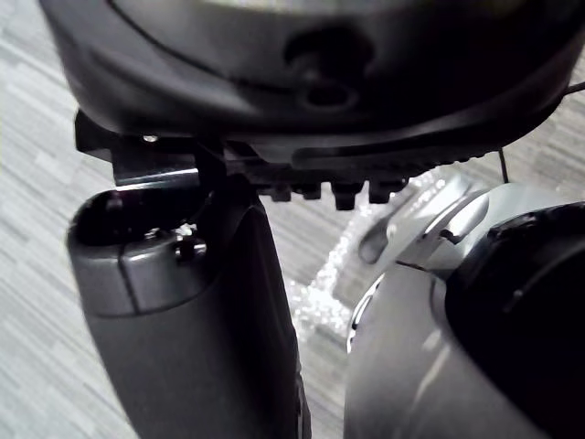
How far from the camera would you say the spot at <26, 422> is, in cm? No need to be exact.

91

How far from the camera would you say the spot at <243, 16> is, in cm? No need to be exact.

4

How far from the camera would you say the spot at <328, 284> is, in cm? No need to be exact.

70

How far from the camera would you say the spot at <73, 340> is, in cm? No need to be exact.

83

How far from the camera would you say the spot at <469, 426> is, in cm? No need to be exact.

8

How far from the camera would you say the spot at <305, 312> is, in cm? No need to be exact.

71

